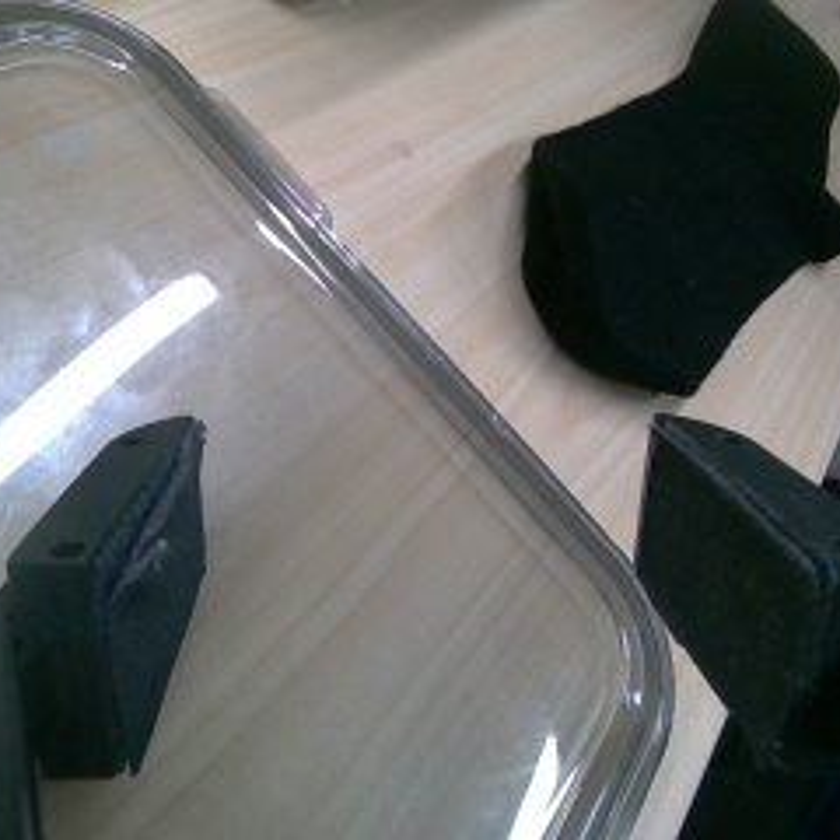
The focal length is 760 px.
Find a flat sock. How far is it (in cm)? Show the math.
Position in the image: (691, 211)
Opposite edges: (609, 112), (774, 288)
Span in pixels = sqrt((774 - 609)**2 + (288 - 112)**2) = 241 px
Real span ~ 8.0 cm
Distance from the camera = focal length * real span / span in pixels = 760 * 8.0 / 241 = 25.2 cm
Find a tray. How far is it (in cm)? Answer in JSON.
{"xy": [449, 421], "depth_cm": 16.9}
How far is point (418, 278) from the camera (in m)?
0.183
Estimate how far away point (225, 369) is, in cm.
14.8
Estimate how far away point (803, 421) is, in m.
0.234
